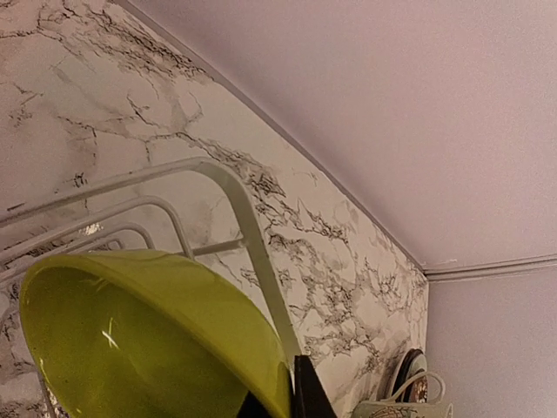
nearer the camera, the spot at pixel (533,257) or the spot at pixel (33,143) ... the spot at pixel (33,143)
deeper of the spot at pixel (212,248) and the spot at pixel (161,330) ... the spot at pixel (212,248)
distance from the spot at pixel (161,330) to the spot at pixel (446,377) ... 0.84 meters
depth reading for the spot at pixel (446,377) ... 0.65 meters
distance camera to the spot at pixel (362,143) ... 0.36 meters
